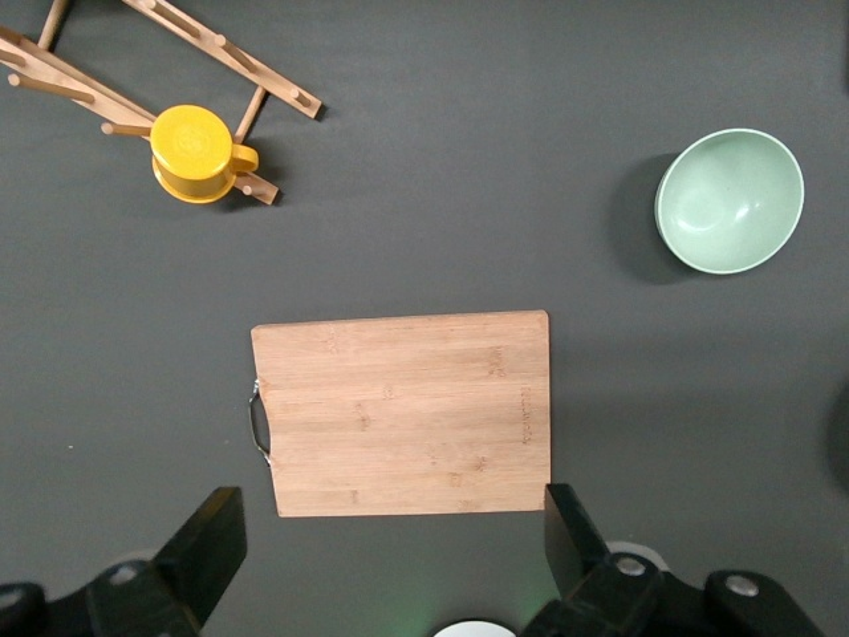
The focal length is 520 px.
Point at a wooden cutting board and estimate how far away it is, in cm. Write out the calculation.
Position in the image: (414, 414)
Edges: (269, 422), (549, 409)
Apparent size = sqrt((549 - 269)^2 + (422 - 409)^2) = 280 px
Real size ≈ 32.6 cm
Depth = focal length * real size / apparent size = 520 * 32.6 / 280 = 60.5 cm
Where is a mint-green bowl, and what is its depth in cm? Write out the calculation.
Position in the image: (730, 199)
Edges: (682, 152), (778, 248)
Apparent size = sqrt((778 - 682)^2 + (248 - 152)^2) = 136 px
Real size ≈ 13.4 cm
Depth = focal length * real size / apparent size = 520 * 13.4 / 136 = 51.2 cm
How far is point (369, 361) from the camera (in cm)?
58.3
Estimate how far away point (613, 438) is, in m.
0.597
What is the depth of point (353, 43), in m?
0.522
